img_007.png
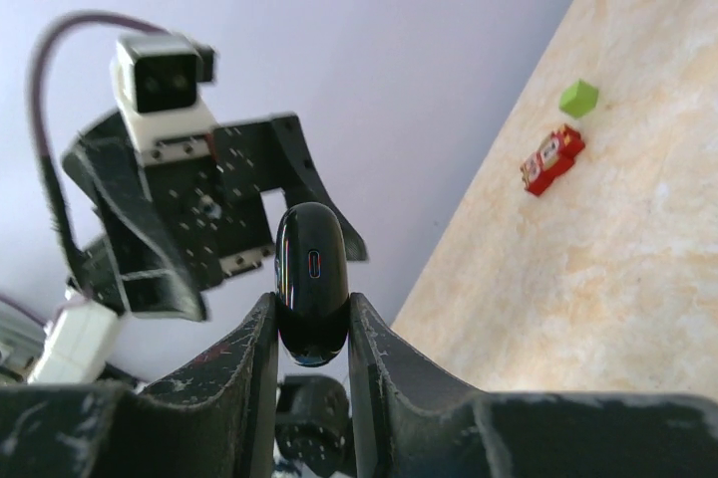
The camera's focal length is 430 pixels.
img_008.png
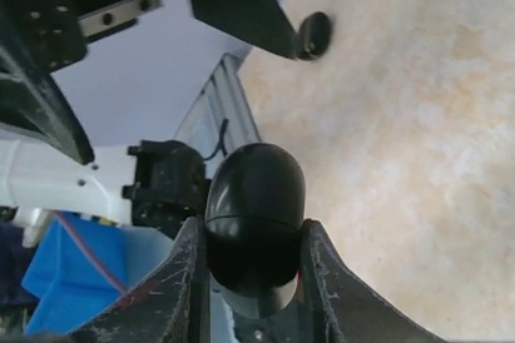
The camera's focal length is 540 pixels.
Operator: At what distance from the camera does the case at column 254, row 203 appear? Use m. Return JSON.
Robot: {"value_m": 0.128}
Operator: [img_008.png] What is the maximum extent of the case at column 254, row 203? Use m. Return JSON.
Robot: {"value_m": 0.044}
